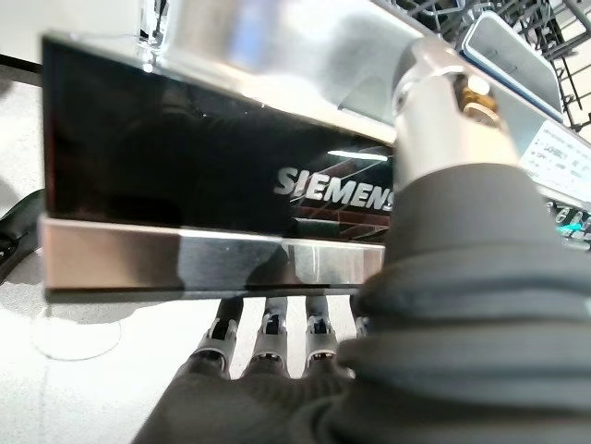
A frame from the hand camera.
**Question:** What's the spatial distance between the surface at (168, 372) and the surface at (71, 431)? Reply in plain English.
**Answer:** The surface at (71, 431) lies at a distance from the surface at (168, 372) of about 163 millimetres.

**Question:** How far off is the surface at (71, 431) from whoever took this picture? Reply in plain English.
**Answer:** Along the camera's viewing axis, the surface at (71, 431) is 466 millimetres out.

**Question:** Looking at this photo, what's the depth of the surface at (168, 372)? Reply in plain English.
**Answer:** The distance from the camera to the surface at (168, 372) comes out to 548 millimetres.

